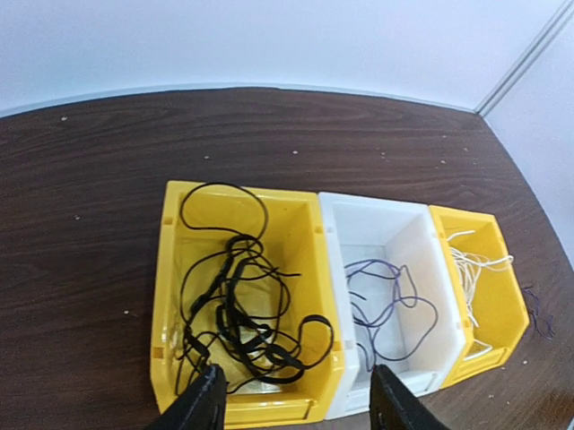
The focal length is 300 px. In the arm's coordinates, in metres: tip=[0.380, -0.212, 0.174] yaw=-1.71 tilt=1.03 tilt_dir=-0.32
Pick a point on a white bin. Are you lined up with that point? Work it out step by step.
White bin: at (393, 232)
Where the gripper would land if it went straight down: (240, 389)
Error right in the picture ~ 0.143 m
Error up in the picture ~ 0.156 m
Picture right, in the arm's axes = (cos(yaw), sin(yaw)) = (cos(-1.71), sin(-1.71)) = (-0.139, -0.990)
Picture up, in the arm's axes = (-sin(yaw), cos(yaw)) = (0.990, -0.139)
Move = error right * picture right + error up * picture up = 0.143 * (-0.139, -0.990) + 0.156 * (0.990, -0.139) = (0.135, -0.163) m
Target = tip + move = (0.380, -0.212) + (0.135, -0.163) = (0.515, -0.375) m
Length of the move = sqrt(0.135**2 + (-0.163)**2) = 0.212 m
Lined up (within 0.02 m)? 0.212 >= 0.02, so no
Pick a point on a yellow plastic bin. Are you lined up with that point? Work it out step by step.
Yellow plastic bin: at (293, 239)
Where the gripper would land if it went straight down: (240, 389)
Error right in the picture ~ 0.030 m
Error up in the picture ~ 0.123 m
Picture right, in the arm's axes = (cos(yaw), sin(yaw)) = (cos(-1.71), sin(-1.71)) = (-0.139, -0.990)
Picture up, in the arm's axes = (-sin(yaw), cos(yaw)) = (0.990, -0.139)
Move = error right * picture right + error up * picture up = 0.030 * (-0.139, -0.990) + 0.123 * (0.990, -0.139) = (0.118, -0.047) m
Target = tip + move = (0.380, -0.212) + (0.118, -0.047) = (0.498, -0.259) m
Length of the move = sqrt(0.118**2 + (-0.047)**2) = 0.127 m
Lined up (within 0.02 m)? 0.127 >= 0.02, so no
